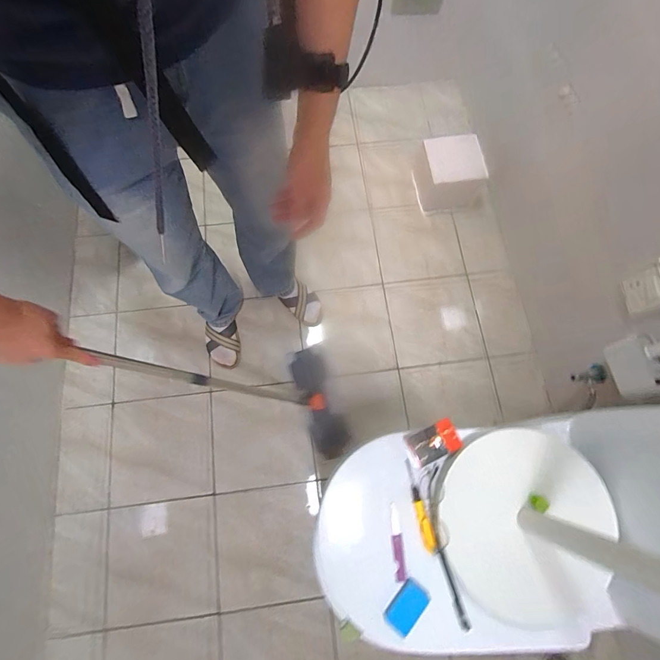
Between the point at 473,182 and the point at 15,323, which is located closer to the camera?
the point at 15,323

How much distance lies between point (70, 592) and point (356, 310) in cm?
114.8

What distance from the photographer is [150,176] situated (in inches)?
20.68

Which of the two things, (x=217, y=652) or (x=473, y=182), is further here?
(x=473, y=182)

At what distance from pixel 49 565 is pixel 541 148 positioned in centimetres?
184.8

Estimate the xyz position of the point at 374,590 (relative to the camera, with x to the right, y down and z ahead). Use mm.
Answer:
(74, 431, 572)

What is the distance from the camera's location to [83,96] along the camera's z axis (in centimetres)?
40.5

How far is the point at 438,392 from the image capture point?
109.2cm

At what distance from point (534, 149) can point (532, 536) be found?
3.511 ft

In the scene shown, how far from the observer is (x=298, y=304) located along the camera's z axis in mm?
1137

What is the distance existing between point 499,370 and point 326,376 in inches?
22.10

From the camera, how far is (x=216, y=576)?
95.7cm

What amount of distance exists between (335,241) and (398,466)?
838mm

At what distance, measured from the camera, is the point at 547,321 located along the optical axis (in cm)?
113.5

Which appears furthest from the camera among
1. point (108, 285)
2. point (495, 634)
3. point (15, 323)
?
point (108, 285)

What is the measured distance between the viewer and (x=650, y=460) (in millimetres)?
545

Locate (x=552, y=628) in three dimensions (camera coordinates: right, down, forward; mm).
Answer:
(337, 451, 523)

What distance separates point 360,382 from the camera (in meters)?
1.099

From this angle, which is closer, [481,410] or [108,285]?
[481,410]

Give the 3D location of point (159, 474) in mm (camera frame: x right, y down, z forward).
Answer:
(-508, 433, 1034)

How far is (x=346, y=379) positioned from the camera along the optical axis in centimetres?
109.6

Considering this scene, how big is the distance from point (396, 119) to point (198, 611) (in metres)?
1.764

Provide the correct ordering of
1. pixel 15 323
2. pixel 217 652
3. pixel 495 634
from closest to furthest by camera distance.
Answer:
pixel 15 323
pixel 495 634
pixel 217 652
